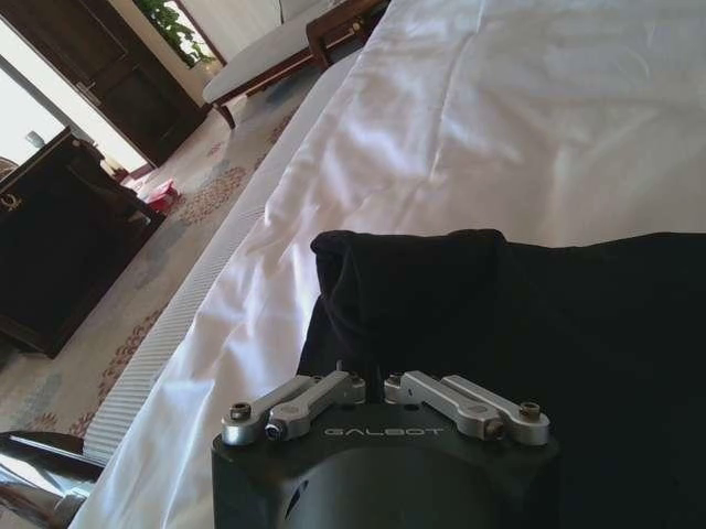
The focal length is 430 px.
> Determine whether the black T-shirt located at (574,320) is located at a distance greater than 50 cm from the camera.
No
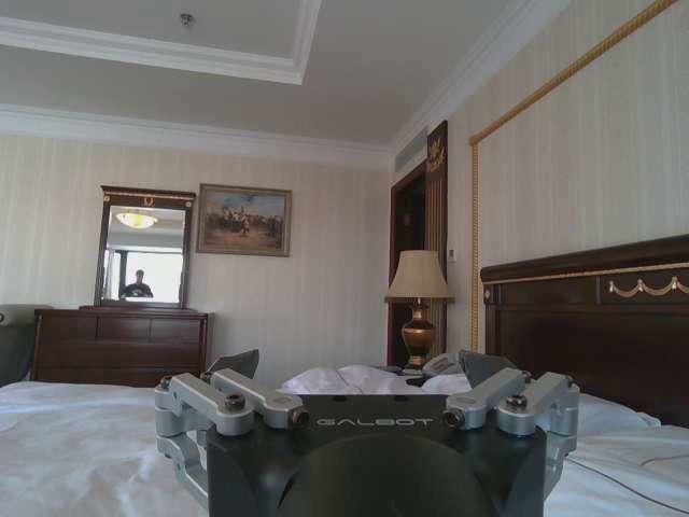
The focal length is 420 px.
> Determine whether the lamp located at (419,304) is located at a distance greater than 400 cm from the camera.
No
